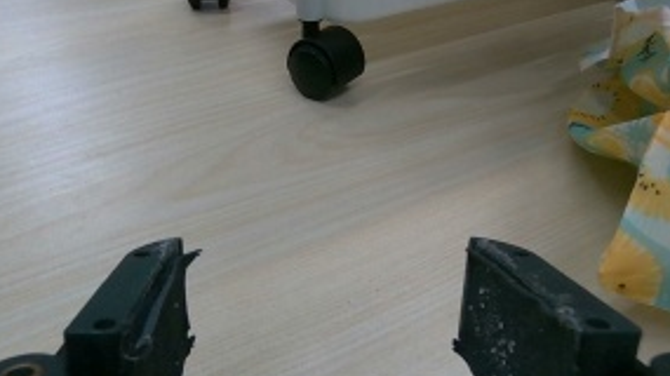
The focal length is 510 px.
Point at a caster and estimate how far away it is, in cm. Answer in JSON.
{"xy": [327, 55], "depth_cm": 28.1}
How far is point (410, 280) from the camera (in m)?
0.204
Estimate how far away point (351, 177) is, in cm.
25.1
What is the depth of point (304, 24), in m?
0.294
